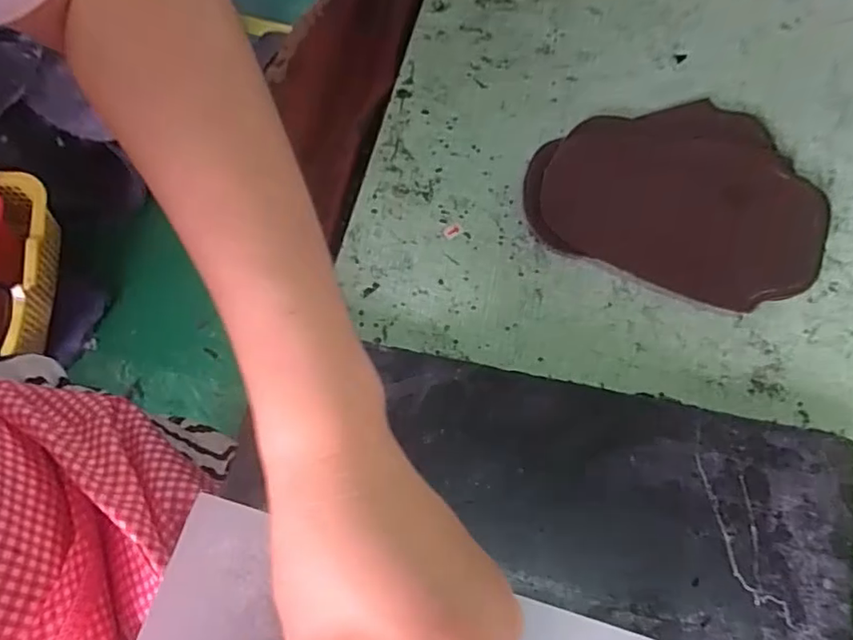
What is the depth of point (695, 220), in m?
0.327
